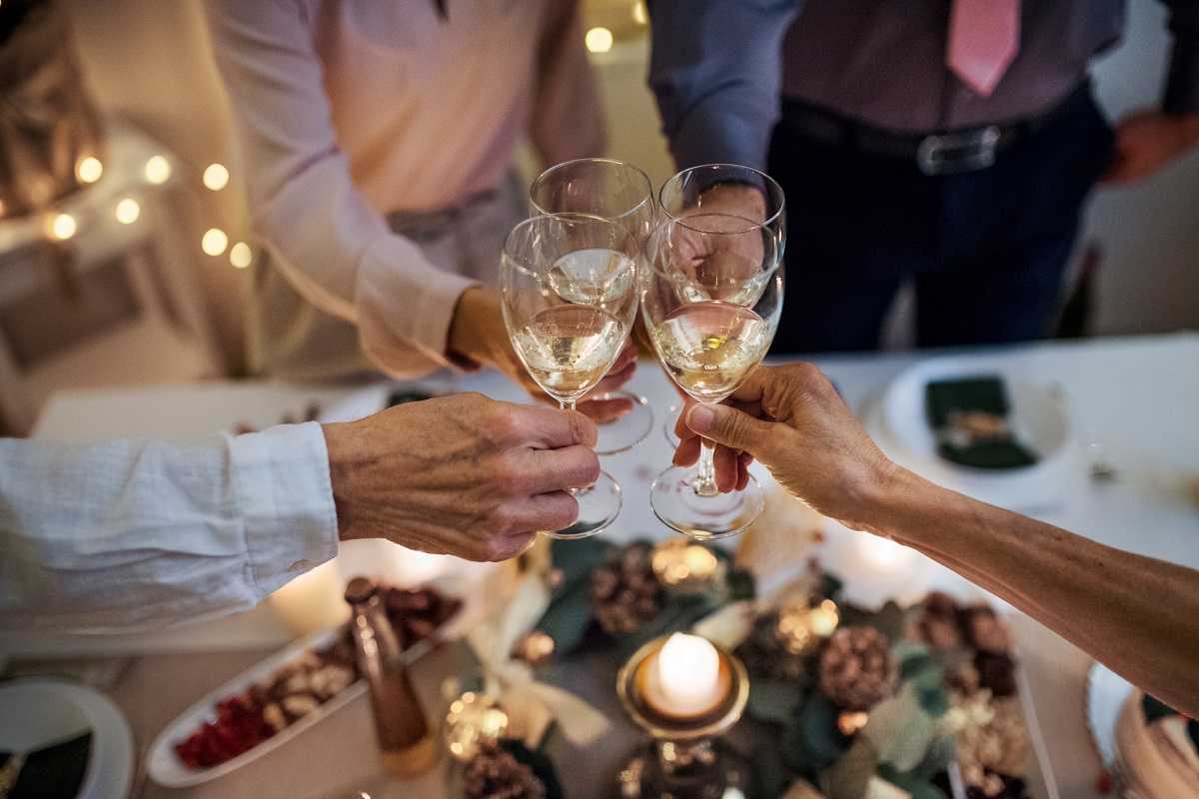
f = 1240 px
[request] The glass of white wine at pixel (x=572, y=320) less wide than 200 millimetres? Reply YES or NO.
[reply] YES.
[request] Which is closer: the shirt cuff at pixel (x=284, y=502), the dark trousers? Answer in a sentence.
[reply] Of the shirt cuff at pixel (x=284, y=502) and the dark trousers, the shallower in depth is the shirt cuff.
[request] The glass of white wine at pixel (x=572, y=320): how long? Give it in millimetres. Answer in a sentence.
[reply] The estimate for the length of the glass of white wine at pixel (x=572, y=320) is 213 millimetres.
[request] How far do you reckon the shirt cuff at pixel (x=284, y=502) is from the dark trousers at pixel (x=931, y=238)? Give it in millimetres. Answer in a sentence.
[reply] The 3D distance between the shirt cuff at pixel (x=284, y=502) and the dark trousers at pixel (x=931, y=238) comes to 819 millimetres.
